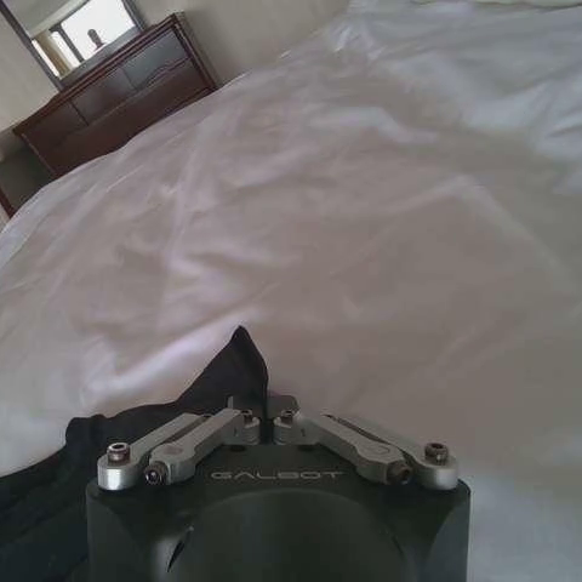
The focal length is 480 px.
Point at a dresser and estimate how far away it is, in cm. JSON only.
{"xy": [154, 75], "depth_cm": 264.2}
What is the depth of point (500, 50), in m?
0.408
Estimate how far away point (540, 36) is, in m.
0.383
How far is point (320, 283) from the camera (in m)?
0.311
